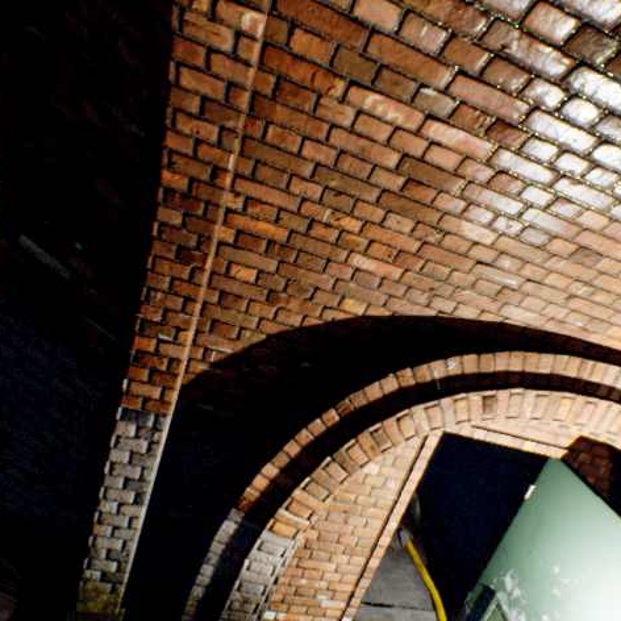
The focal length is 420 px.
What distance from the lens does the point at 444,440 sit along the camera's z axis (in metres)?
5.32

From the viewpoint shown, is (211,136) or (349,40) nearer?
(349,40)

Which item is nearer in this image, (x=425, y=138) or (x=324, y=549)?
(x=425, y=138)

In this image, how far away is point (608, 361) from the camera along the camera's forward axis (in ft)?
8.31

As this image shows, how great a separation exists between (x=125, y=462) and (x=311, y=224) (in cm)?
170

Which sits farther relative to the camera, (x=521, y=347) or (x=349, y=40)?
(x=521, y=347)

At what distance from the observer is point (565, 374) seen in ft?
8.07

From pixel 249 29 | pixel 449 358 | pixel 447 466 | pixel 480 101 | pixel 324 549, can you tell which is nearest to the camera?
pixel 249 29

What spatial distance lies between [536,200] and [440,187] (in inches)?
16.8

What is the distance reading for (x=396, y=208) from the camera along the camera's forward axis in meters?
1.94

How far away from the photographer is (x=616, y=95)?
54.1 inches

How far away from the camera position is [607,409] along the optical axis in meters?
2.51

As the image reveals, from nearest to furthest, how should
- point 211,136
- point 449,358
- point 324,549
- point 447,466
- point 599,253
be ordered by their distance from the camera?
1. point 211,136
2. point 599,253
3. point 449,358
4. point 324,549
5. point 447,466

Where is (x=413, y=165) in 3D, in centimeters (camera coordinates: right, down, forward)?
(44, -60, 176)

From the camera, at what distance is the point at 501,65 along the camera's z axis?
137 cm

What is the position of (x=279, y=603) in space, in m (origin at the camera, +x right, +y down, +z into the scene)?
(-0.25, 2.40, 3.37)

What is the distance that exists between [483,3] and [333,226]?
1029mm

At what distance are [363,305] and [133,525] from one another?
75.6 inches

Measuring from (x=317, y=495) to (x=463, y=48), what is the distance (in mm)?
2280

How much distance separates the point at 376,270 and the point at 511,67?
3.47 feet

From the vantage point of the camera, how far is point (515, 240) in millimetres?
2010

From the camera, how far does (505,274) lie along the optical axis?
2.17 m

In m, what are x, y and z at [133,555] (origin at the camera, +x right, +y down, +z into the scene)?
(-1.12, 1.57, 2.68)
